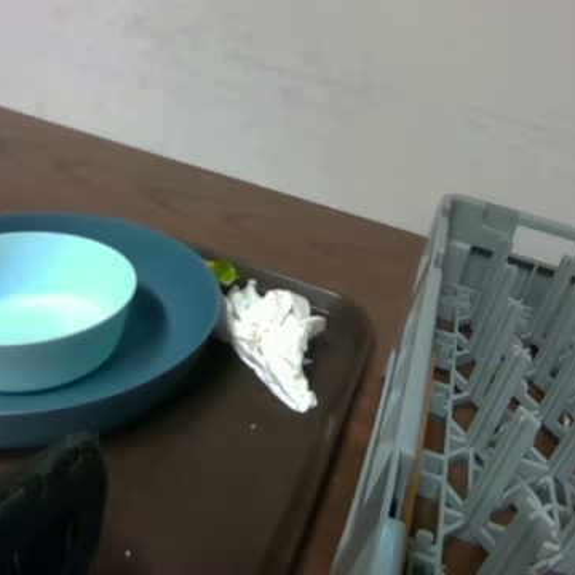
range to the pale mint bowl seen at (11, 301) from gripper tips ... 333 mm
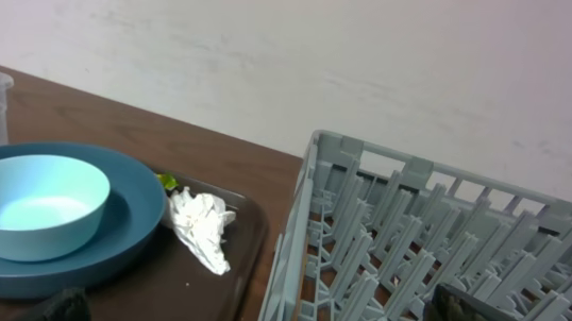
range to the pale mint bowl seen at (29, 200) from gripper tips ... 334 mm
